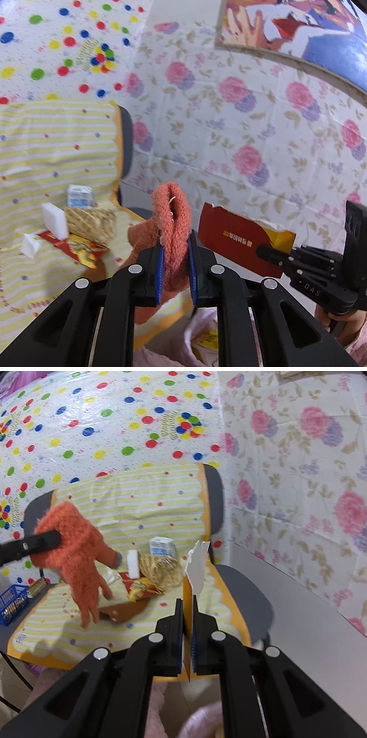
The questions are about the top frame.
distance camera to the red-and-gold packet at <74, 245> (cm): 32.2
the crumpled tissue at <29, 245> range from camera (cm): 26.6
viewer distance to the point at <33, 203> (cm): 32.5
